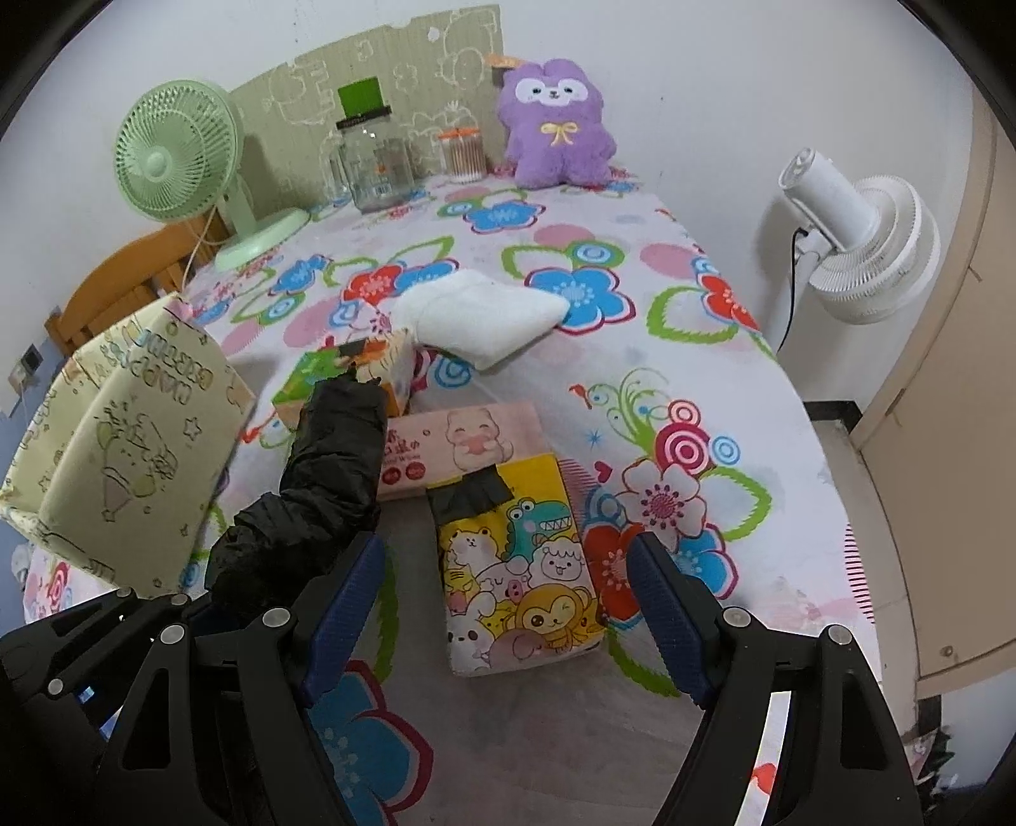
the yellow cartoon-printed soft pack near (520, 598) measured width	0.047 m.
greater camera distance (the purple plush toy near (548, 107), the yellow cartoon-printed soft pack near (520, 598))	The purple plush toy.
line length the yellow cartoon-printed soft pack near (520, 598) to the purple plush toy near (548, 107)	0.496 m.
